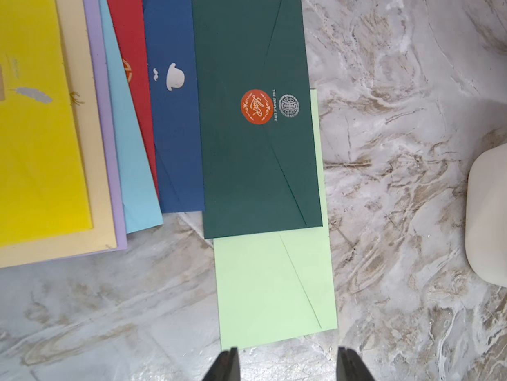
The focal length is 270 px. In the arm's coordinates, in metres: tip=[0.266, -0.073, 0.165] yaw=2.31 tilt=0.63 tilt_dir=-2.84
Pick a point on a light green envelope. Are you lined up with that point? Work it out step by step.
Light green envelope: pixel (275, 288)
Going straight down, the gripper lands at: (238, 283)
Offset right in the image ≈ 0.034 m
Offset up in the image ≈ -0.006 m
Image right, in the arm's axes = (cos(yaw), sin(yaw)) = (cos(2.31), sin(2.31)) = (-0.674, 0.739)
Image up, in the arm's axes = (-sin(yaw), cos(yaw)) = (-0.739, -0.674)
Move = offset right × image right + offset up × image up = 0.034 × (-0.674, 0.739) + (-0.006) × (-0.739, -0.674) = (-0.018, 0.029) m
Target = tip + move = (0.266, -0.073) + (-0.018, 0.029) = (0.248, -0.044) m
Length of the move = √((-0.018)² + 0.029²) = 0.034 m
Lined up (within 0.02 m)? 0.034 ≥ 0.02, so no
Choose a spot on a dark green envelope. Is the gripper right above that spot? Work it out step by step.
Dark green envelope: pixel (255, 122)
Going straight down, the gripper lands at: (238, 283)
Offset right in the image ≈ 0.012 m
Offset up in the image ≈ 0.136 m
Image right, in the arm's axes = (cos(yaw), sin(yaw)) = (cos(2.31), sin(2.31)) = (-0.674, 0.739)
Image up, in the arm's axes = (-sin(yaw), cos(yaw)) = (-0.739, -0.674)
Move = offset right × image right + offset up × image up = 0.012 × (-0.674, 0.739) + 0.136 × (-0.739, -0.674) = (-0.109, -0.083) m
Target = tip + move = (0.266, -0.073) + (-0.109, -0.083) = (0.157, -0.156) m
Length of the move = √((-0.109)² + (-0.083)²) = 0.137 m
Lined up (within 0.02 m)? 0.137 ≥ 0.02, so no
